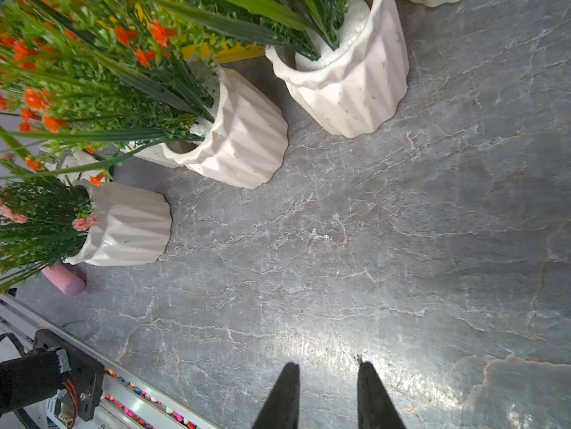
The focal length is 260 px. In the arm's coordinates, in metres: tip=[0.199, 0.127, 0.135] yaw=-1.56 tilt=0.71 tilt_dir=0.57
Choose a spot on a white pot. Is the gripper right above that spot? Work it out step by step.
White pot: pixel (351, 94)
Where the gripper would land: (393, 318)
Gap right in the image ≈ -0.012 m
Gap up in the image ≈ 0.144 m
Image right, in the arm's axes = (cos(yaw), sin(yaw)) = (cos(-1.56), sin(-1.56)) = (0.011, -1.000)
Image up, in the arm's axes = (-sin(yaw), cos(yaw)) = (1.000, 0.011)
Move = gap right × image right + gap up × image up = -0.012 × (0.011, -1.000) + 0.144 × (1.000, 0.011) = (0.144, 0.014) m
New position = tip + move = (0.199, 0.127) + (0.144, 0.014) = (0.343, 0.141) m
Distance to move = √(0.144² + 0.014²) = 0.145 m
Lined up (within 0.02 m)? 0.145 ≥ 0.02, so no
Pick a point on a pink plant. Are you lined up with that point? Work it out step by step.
Pink plant: pixel (81, 224)
Where the gripper would land: (393, 318)
Gap right in the image ≈ -0.248 m
Gap up in the image ≈ 0.069 m
Image right, in the arm's axes = (cos(yaw), sin(yaw)) = (cos(-1.56), sin(-1.56)) = (0.011, -1.000)
Image up, in the arm's axes = (-sin(yaw), cos(yaw)) = (1.000, 0.011)
Move = gap right × image right + gap up × image up = -0.248 × (0.011, -1.000) + 0.069 × (1.000, 0.011) = (0.066, 0.249) m
New position = tip + move = (0.199, 0.127) + (0.066, 0.249) = (0.265, 0.376) m
Distance to move = √(0.066² + 0.249²) = 0.258 m
Lined up (within 0.02 m)? 0.258 ≥ 0.02, so no
